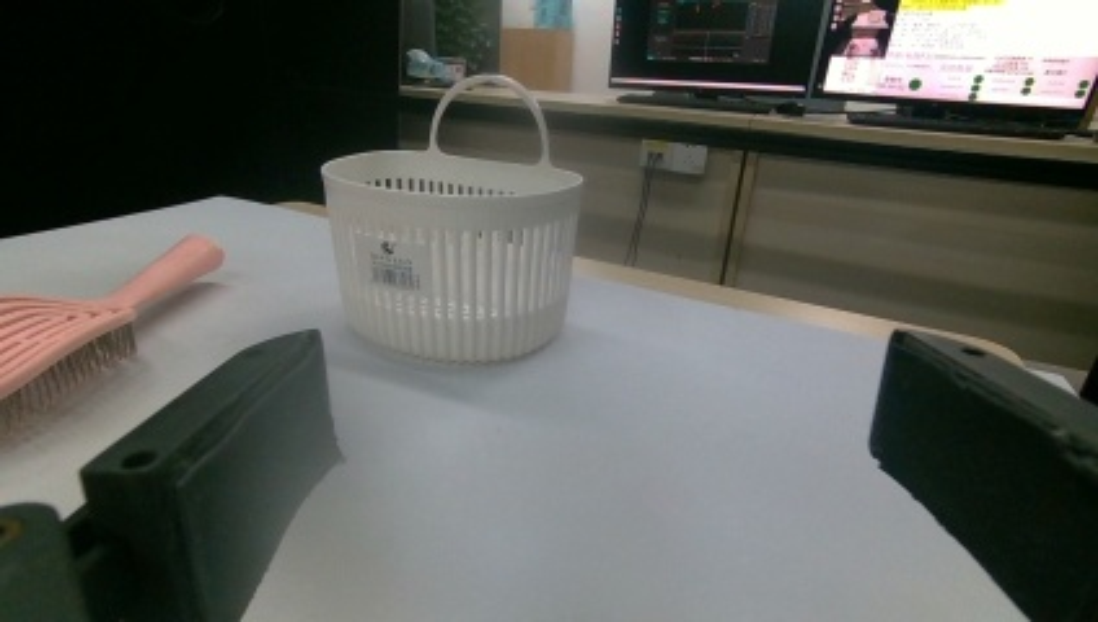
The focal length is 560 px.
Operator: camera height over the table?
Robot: 16.6 cm
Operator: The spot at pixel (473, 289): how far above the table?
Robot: 4.9 cm
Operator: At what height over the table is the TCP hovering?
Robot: 11.4 cm
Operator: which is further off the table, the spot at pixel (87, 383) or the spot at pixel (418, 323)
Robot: the spot at pixel (418, 323)
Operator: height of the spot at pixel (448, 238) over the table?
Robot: 7.8 cm
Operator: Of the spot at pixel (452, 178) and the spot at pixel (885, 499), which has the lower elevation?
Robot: the spot at pixel (885, 499)
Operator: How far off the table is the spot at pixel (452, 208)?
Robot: 9.4 cm
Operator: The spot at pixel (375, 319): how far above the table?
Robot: 2.1 cm
